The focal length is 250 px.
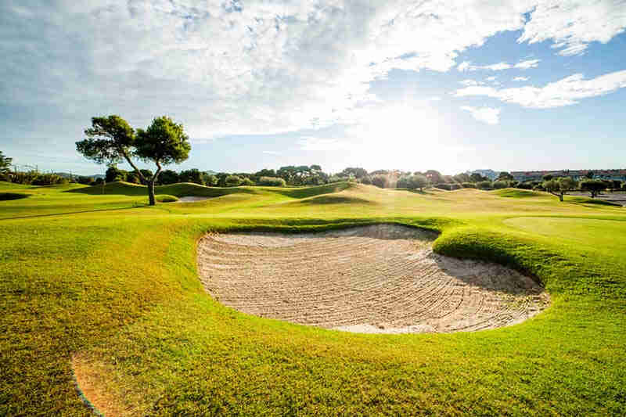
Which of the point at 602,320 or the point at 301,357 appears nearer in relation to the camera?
the point at 301,357

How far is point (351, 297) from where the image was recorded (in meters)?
11.1

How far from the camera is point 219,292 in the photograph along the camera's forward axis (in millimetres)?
10789

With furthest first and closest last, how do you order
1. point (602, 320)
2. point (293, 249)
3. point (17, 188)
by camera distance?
point (17, 188), point (293, 249), point (602, 320)

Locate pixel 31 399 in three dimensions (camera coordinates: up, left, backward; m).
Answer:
(-3.32, 4.89, -4.37)

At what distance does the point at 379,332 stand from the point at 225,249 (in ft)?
33.9

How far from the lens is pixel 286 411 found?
14.1 ft

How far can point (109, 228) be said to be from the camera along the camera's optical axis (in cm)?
1334

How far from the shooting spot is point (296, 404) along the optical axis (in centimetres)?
444

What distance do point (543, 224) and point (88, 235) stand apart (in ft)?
96.7

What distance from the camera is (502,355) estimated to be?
572 centimetres

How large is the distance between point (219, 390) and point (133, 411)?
4.66ft

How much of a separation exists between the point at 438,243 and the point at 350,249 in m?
5.35

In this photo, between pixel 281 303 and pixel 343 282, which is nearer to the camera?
pixel 281 303

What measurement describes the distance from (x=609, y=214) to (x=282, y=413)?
36.2 metres

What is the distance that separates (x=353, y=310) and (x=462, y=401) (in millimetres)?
5787

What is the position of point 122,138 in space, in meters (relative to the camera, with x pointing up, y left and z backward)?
(9.06, 24.51, -32.38)

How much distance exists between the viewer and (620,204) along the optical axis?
5375cm

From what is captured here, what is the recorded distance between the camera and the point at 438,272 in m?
13.0

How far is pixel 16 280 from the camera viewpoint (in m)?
7.61

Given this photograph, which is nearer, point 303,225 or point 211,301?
point 211,301

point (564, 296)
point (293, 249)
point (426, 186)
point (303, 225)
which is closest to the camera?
point (564, 296)

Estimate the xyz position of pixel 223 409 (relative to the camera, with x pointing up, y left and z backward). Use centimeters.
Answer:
(-347, 154, -434)
